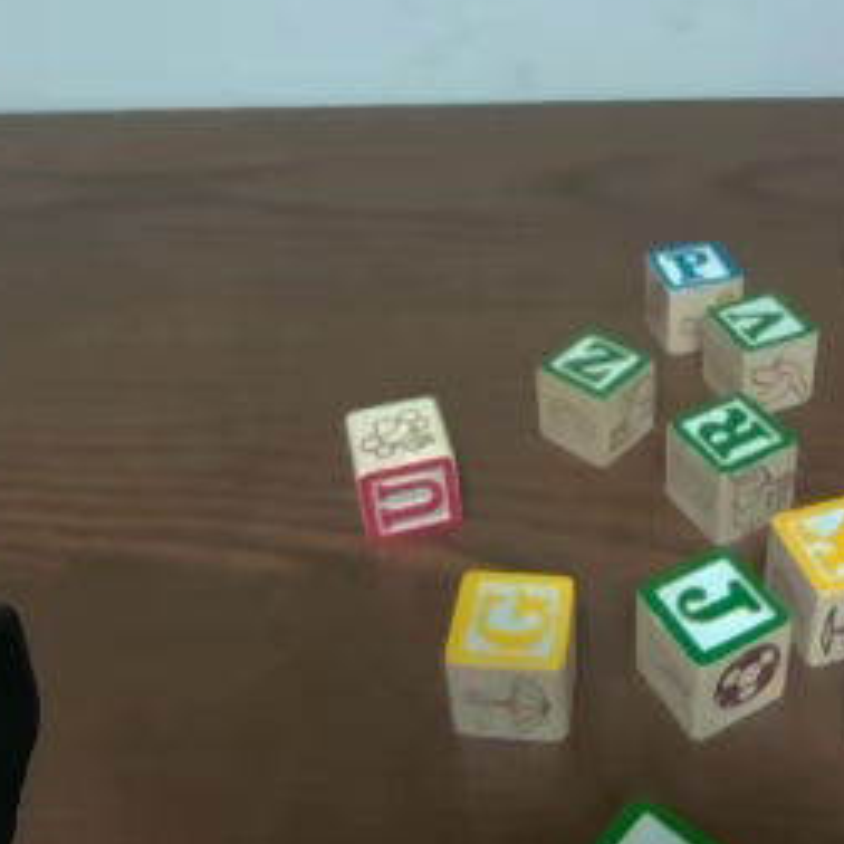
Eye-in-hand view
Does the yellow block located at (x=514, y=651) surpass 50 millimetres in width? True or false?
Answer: false
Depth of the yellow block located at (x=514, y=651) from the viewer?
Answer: 27 centimetres
